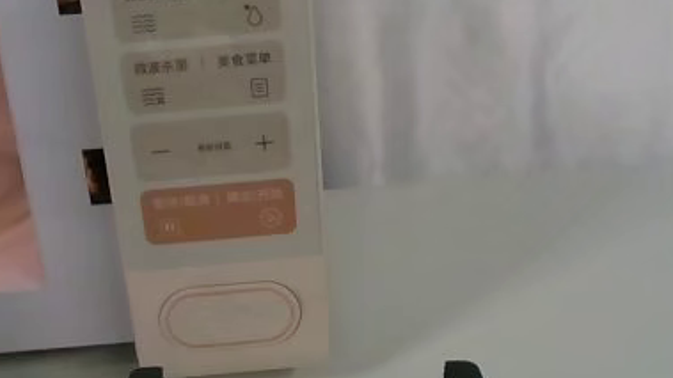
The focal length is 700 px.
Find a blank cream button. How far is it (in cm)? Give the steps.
Location: (231, 315)
Endpoints: (158, 321), (300, 307)
Apparent size = √((300 - 158)² + (321 - 307)²) = 143 px
Real size ≈ 5.7 cm
Distance from the camera = focal length · real size / apparent size = 700 · 5.7 / 143 = 27.9 cm
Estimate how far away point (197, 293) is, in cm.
27.9
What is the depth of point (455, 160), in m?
0.603
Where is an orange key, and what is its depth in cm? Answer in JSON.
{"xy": [221, 215], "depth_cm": 26.8}
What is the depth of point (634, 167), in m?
0.513
